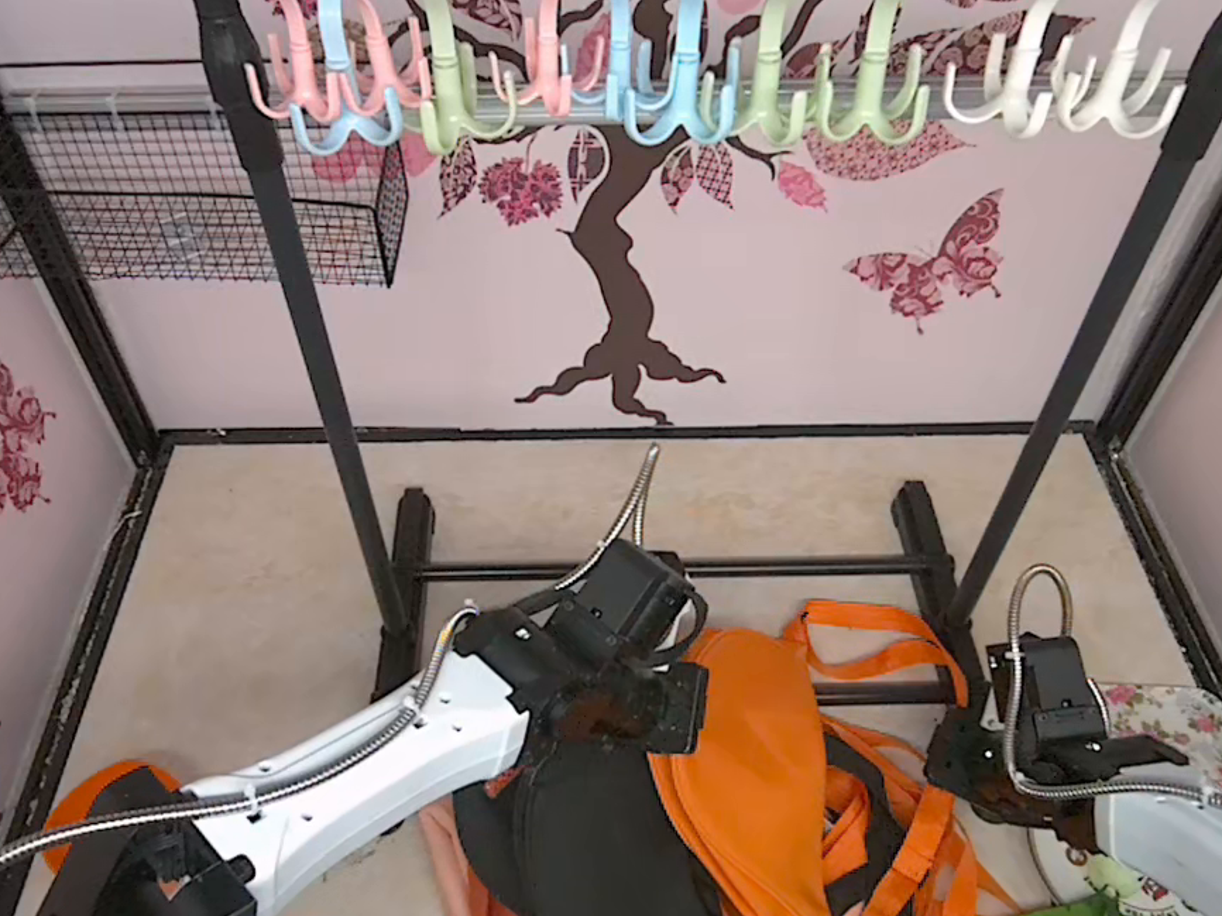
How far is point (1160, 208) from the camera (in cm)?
65.7
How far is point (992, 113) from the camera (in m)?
0.60
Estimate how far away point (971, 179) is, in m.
1.04
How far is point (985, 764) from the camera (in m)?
0.78
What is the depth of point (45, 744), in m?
1.02
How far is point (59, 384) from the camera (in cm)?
109.6
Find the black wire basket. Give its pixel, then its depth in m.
(122, 203), 1.235 m
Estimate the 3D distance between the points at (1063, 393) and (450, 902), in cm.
63.7
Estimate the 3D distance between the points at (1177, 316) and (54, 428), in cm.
122.2
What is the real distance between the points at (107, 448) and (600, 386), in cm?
58.8
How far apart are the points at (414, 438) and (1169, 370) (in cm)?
88.4
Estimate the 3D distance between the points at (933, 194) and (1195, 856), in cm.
72.7
